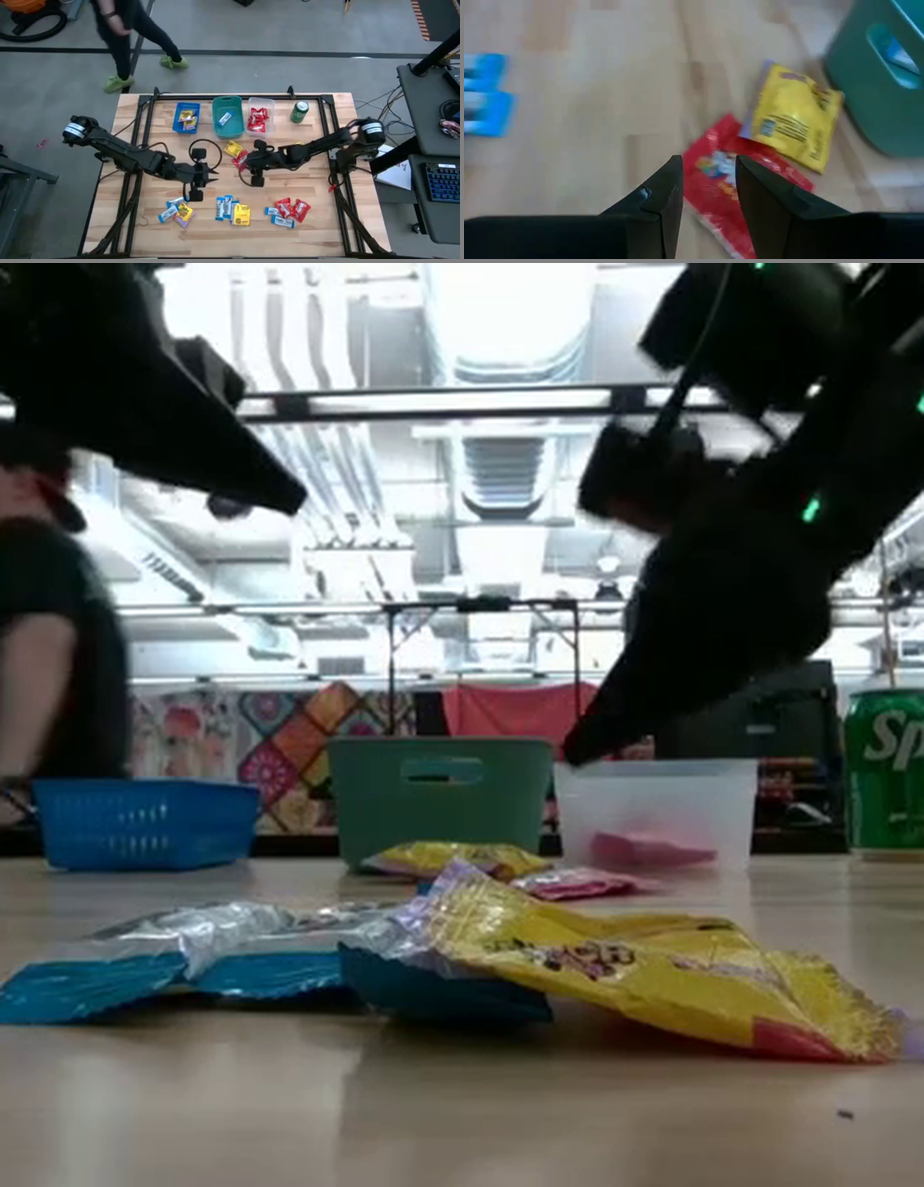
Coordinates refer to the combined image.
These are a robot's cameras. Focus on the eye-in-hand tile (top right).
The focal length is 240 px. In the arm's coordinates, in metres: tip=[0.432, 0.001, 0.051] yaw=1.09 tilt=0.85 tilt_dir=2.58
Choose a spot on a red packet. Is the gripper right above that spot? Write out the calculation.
Red packet: pixel (726, 180)
Spot straight below the gripper: (701, 192)
Gap right in the image ≈ 0.017 m
Gap up in the image ≈ 0.008 m
Image right, in the arm's axes = (cos(yaw), sin(yaw)) = (cos(1.09), sin(1.09)) = (0.462, 0.887)
Image up, in the arm's axes = (-sin(yaw), cos(yaw)) = (-0.887, 0.462)
Move = gap right × image right + gap up × image up = 0.017 × (0.462, 0.887) + 0.008 × (-0.887, 0.462) = (0.001, 0.019) m
Goal = tip + move = (0.432, 0.001) + (0.001, 0.019) = (0.433, 0.020) m
Length of the move = √(0.001² + 0.019²) = 0.019 m
Lined up (within 0.02 m)? 0.019 < 0.02, so yes
